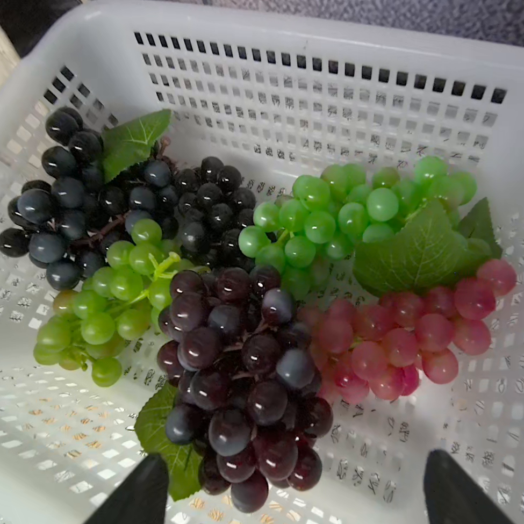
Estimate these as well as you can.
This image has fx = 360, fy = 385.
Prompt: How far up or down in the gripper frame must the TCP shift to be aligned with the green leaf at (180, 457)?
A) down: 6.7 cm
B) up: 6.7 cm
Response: A

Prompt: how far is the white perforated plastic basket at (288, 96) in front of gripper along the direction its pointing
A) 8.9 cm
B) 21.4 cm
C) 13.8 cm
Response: B

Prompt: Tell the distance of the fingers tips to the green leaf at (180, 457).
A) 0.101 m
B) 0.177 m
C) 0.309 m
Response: A

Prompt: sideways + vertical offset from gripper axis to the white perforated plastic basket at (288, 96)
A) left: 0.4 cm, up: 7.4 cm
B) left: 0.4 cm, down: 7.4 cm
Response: A

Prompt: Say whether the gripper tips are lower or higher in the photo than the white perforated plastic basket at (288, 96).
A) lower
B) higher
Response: A

